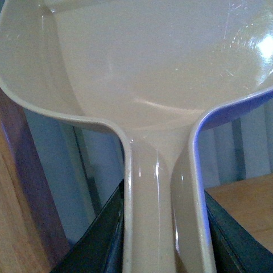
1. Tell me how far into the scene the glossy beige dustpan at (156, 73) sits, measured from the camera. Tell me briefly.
18 centimeters from the camera.
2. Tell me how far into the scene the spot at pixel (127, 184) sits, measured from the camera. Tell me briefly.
8 centimeters from the camera.
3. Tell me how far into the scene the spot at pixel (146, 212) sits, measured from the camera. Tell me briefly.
8 centimeters from the camera.
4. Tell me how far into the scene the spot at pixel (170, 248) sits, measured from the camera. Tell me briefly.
8 centimeters from the camera.
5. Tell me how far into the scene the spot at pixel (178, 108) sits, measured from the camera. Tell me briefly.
16 centimeters from the camera.
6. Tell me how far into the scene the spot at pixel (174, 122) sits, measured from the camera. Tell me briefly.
16 centimeters from the camera.
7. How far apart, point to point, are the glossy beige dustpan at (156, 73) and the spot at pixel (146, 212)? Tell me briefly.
approx 12 centimeters
